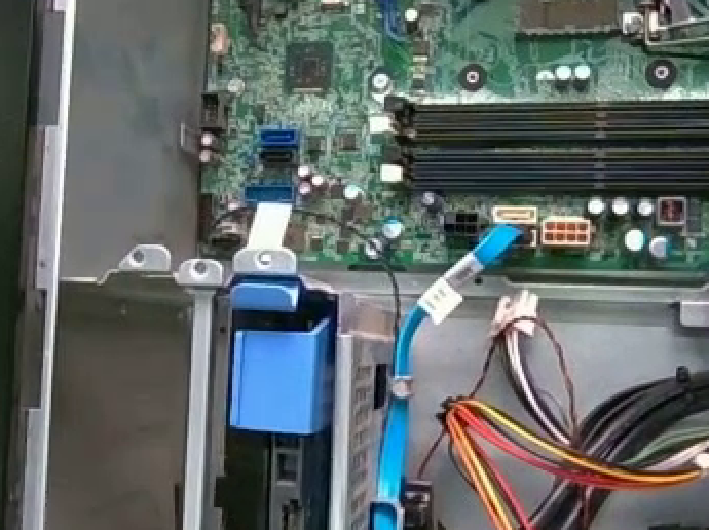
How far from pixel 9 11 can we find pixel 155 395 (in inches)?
6.67

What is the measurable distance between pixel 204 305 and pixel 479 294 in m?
0.161

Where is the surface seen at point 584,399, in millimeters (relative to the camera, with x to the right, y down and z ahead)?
(94, 56, 336)

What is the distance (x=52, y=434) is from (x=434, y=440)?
16.2 cm

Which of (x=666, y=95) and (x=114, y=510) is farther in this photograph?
(x=666, y=95)

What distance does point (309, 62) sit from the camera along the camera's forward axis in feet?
1.185

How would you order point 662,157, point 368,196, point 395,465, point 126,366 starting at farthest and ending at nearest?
1. point 368,196
2. point 662,157
3. point 126,366
4. point 395,465

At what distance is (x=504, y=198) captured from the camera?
1.118ft

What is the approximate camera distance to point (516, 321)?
32.8cm

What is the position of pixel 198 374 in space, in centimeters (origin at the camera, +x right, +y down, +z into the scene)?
(-4.2, 3.0, 21.5)

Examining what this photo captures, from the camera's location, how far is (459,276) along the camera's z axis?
0.292 meters

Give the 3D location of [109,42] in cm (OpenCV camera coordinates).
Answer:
(-8.8, -8.0, 29.2)

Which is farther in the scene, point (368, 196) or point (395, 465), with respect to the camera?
point (368, 196)

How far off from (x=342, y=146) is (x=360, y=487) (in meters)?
0.166

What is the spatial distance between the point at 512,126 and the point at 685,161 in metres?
0.067

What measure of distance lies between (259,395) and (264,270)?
3.2 centimetres

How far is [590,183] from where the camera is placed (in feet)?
1.077

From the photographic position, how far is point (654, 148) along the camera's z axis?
0.326 meters

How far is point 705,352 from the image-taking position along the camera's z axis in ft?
1.082

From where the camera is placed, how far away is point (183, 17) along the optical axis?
0.350 meters

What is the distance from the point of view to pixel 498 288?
346mm

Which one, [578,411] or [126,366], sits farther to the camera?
[578,411]

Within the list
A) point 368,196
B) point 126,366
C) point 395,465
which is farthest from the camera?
point 368,196
